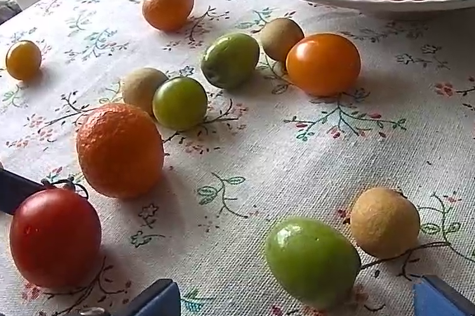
If this picture were rotated 180 degrees, would the tan fruit at (385, 222) end up to the right or left of the green fruit at (312, 261)?

Left

In a 1x2 grid whose cells are indexed by increasing x, which cell contains the green fruit at (312, 261), column 1 or column 0?

Column 1

